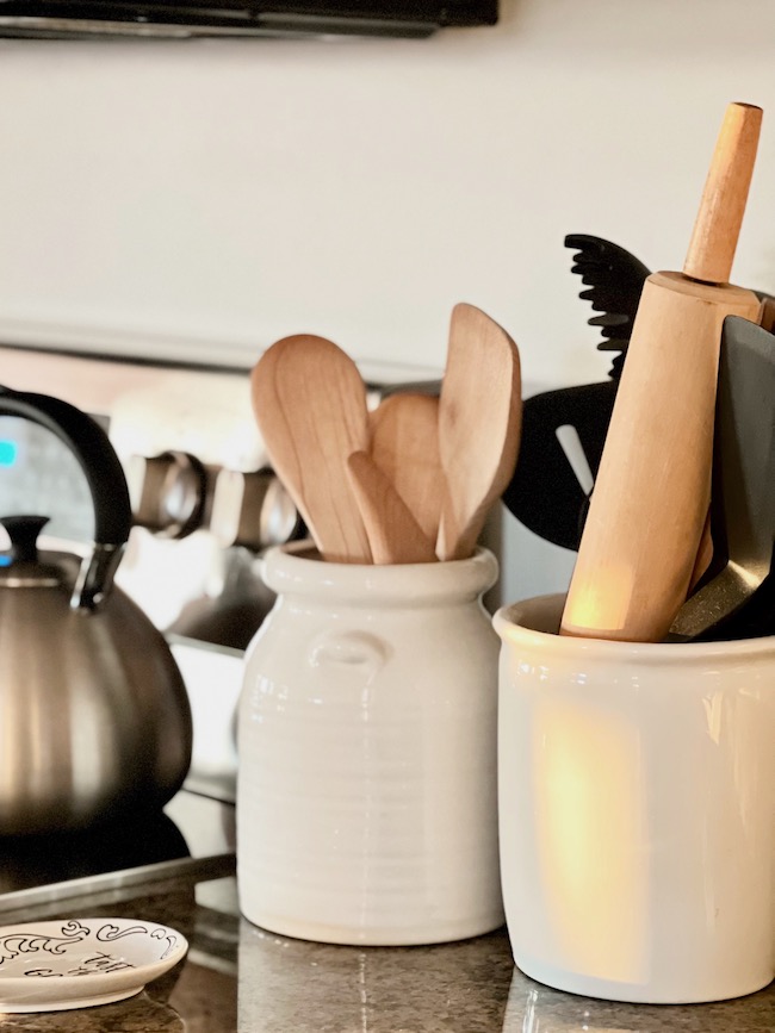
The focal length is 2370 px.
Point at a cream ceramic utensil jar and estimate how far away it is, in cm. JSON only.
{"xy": [370, 754], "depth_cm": 113.1}
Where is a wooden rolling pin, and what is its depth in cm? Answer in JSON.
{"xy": [665, 418], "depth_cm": 103.8}
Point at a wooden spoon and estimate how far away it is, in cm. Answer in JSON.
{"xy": [477, 425], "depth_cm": 114.8}
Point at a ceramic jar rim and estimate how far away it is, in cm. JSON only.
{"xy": [377, 577], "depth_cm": 113.7}
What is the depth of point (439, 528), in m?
1.18
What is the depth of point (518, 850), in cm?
108.6
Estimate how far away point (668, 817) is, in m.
1.04
